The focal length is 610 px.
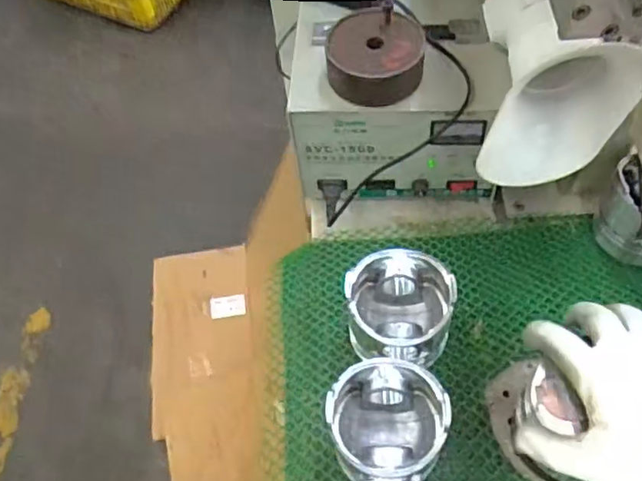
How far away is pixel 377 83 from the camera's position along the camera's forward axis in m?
0.533

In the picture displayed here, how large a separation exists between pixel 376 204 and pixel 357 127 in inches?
5.47

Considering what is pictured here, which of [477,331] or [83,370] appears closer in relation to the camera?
[477,331]

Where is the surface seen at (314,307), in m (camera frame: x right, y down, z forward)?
(-0.006, 0.067, 0.604)

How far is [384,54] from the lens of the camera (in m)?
0.537

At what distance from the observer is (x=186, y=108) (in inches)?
80.85

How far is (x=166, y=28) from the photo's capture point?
6.857 ft

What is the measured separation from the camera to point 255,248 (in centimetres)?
155.9

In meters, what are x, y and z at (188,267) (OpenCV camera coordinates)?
(-0.333, 0.069, 1.547)

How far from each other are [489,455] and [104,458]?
3.633 feet

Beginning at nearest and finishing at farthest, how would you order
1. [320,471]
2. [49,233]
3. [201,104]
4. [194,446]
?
[320,471], [194,446], [49,233], [201,104]

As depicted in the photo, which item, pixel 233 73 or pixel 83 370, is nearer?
pixel 83 370

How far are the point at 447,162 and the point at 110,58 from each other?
68.12 inches

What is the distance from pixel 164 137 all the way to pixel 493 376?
1680mm

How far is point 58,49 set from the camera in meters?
2.039

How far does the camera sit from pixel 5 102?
6.472 feet

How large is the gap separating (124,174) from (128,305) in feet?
1.907

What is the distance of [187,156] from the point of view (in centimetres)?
202.5

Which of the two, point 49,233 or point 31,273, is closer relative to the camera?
point 31,273

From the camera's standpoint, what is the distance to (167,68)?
2.071m

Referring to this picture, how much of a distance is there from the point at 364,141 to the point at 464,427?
0.283 meters

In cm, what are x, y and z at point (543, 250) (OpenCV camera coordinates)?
(22.9, 1.1, 62.4)

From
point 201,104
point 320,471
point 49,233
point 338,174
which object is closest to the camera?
point 320,471
